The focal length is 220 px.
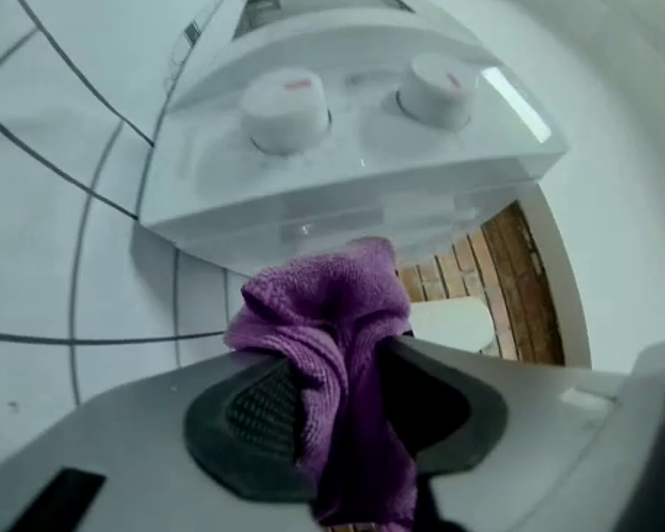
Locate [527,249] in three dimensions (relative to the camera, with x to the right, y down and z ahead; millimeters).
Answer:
(589, -27, 540)

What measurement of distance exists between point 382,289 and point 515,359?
2.215 ft

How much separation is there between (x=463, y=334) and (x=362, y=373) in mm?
383

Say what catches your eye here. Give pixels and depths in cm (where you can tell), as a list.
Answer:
- microwave (347, 147)
- purple cloth (320, 303): 9.2 cm

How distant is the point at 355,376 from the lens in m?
0.090

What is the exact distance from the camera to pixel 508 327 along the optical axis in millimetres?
511

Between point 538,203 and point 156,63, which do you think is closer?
point 156,63

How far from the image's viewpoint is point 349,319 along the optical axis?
0.094 metres

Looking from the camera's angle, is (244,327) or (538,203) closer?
(244,327)

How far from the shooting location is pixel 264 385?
0.227ft

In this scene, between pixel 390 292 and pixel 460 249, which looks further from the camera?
pixel 460 249

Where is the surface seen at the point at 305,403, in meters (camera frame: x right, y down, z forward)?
(-0.011, 0.057, 0.086)

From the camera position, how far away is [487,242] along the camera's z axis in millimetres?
556

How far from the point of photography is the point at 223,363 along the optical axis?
7.0cm

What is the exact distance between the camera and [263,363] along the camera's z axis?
0.242 ft

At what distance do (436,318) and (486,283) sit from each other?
270 millimetres

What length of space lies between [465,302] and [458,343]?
0.285 ft

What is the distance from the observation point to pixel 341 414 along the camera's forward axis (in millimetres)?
90
